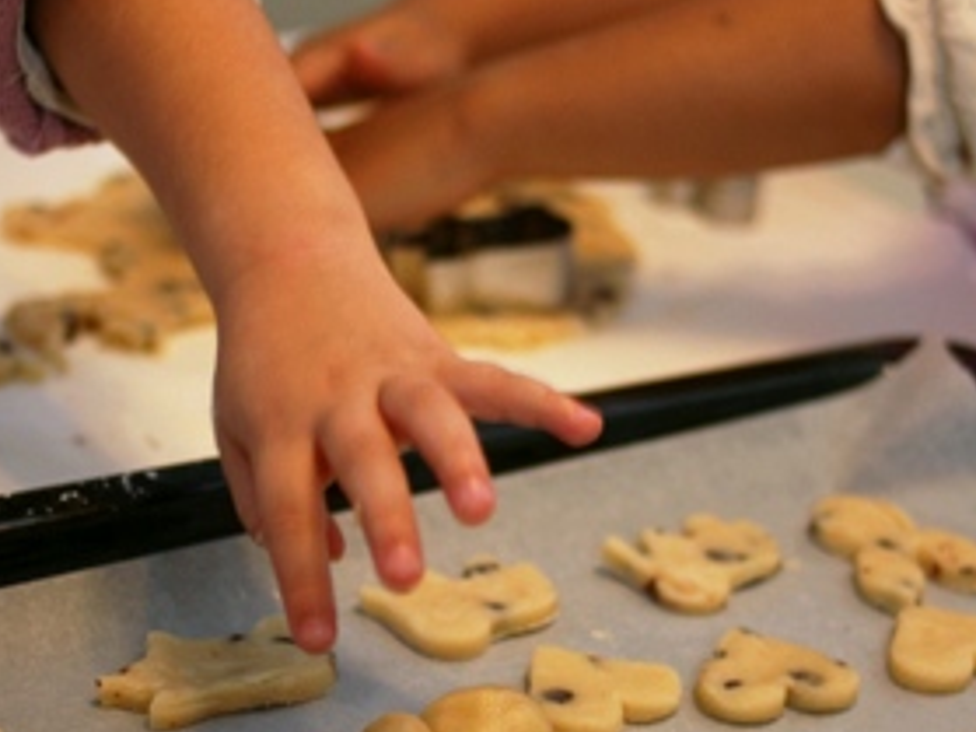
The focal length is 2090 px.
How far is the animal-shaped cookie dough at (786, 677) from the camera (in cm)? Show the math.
Endpoints: (700, 668), (852, 705)
Physical size ≈ 5.0 cm
Apparent size = sqrt((852 - 700)^2 + (705 - 668)^2) = 156 px
Distance from the camera = focal length * physical size / apparent size = 2090 * 5.0 / 156 = 67.0 cm
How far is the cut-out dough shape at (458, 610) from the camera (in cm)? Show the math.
Endpoints: (364, 614), (550, 581)
Physical size ≈ 6.3 cm
Apparent size = sqrt((550 - 364)^2 + (614 - 581)^2) = 189 px
Distance from the camera = focal length * physical size / apparent size = 2090 * 6.3 / 189 = 69.7 cm
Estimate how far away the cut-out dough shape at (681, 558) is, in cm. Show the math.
Endpoints: (621, 577), (774, 539)
Physical size ≈ 5.6 cm
Apparent size = sqrt((774 - 621)^2 + (577 - 539)^2) = 158 px
Distance from the camera = focal length * physical size / apparent size = 2090 * 5.6 / 158 = 74.1 cm
